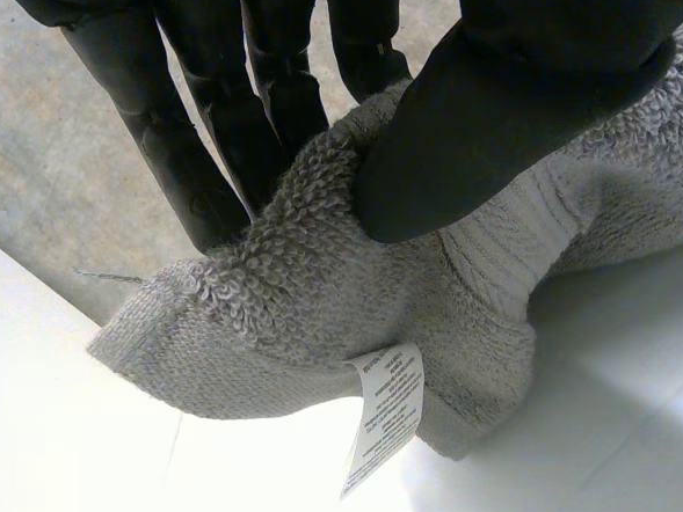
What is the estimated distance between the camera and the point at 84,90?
0.581m

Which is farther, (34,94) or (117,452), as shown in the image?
(34,94)

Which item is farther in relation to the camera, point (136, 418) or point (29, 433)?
point (136, 418)

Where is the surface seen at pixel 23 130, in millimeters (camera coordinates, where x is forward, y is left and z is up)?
(578, 407, 161)

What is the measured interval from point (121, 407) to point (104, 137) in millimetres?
345

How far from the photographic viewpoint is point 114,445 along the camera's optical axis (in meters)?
0.478

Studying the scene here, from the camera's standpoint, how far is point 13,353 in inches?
18.59

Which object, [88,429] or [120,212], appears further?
[120,212]

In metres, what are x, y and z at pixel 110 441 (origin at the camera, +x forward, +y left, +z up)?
(0.479, 0.243, -0.197)

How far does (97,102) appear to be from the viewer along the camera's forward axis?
587mm

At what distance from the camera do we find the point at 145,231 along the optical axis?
0.629 metres

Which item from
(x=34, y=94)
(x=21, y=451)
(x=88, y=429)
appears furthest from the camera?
(x=34, y=94)

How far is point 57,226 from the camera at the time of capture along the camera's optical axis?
0.607 m

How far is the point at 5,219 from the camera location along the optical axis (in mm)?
594

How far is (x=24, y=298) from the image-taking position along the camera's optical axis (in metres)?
0.554

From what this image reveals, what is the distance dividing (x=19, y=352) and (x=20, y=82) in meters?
0.339

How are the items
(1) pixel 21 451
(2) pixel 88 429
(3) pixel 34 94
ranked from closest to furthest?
(1) pixel 21 451 < (2) pixel 88 429 < (3) pixel 34 94

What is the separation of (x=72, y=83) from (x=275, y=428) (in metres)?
0.505

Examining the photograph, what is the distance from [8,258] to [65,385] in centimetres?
21.2

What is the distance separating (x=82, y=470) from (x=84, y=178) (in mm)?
366

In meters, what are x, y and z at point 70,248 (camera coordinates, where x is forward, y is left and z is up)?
(0.616, 0.369, 0.010)

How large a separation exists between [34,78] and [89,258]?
0.784 feet

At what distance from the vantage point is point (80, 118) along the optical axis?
1.926 feet
